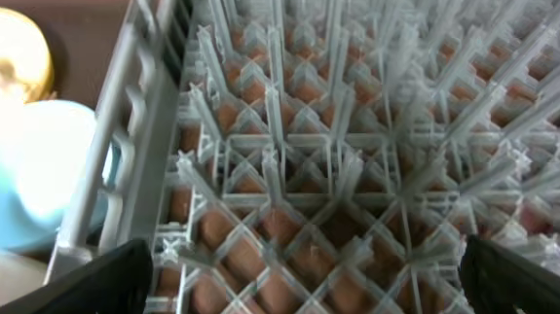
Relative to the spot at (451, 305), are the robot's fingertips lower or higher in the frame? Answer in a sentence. The robot's fingertips are higher in the frame.
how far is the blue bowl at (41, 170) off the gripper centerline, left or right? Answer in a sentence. Relative to the jaws, the side-to-side position of the blue bowl at (41, 170) is 234 mm to the left.
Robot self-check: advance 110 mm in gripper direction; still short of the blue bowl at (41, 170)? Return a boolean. True
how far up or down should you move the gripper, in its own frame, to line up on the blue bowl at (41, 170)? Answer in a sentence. For the arm to point straight at the blue bowl at (41, 170), its up/down shift in the gripper frame is 63 mm down.
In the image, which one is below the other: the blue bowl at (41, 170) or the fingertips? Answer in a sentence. The fingertips appear below the blue bowl at (41, 170) in the image.
